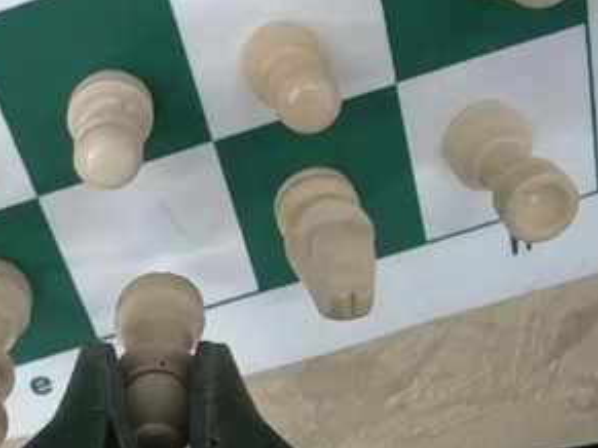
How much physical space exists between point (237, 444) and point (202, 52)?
3.56 inches

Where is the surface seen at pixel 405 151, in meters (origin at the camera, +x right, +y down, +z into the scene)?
(0.021, -0.014, 0.185)

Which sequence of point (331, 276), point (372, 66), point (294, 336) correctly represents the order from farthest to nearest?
1. point (294, 336)
2. point (372, 66)
3. point (331, 276)

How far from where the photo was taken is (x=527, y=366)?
0.22 meters

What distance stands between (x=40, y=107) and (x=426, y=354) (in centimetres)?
10.5

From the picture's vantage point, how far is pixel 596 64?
0.18 meters

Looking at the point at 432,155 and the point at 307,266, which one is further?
the point at 432,155

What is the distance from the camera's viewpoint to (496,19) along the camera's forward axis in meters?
0.18

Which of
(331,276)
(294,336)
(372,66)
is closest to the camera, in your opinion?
(331,276)

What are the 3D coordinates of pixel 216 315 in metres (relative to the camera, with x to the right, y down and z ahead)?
(-0.019, 0.020, 0.196)

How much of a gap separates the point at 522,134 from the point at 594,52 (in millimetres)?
21

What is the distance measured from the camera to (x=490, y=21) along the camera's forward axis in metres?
0.18

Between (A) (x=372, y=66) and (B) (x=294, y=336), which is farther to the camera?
(B) (x=294, y=336)

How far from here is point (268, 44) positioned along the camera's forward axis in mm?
164

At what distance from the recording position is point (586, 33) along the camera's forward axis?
18.1 cm

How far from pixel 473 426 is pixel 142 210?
0.334ft

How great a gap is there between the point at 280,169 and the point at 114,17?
45mm

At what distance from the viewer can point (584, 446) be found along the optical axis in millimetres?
235

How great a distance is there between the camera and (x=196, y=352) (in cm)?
13.5

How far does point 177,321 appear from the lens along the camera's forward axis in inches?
5.85

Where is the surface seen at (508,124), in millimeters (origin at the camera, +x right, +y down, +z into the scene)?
(39, -19, 180)
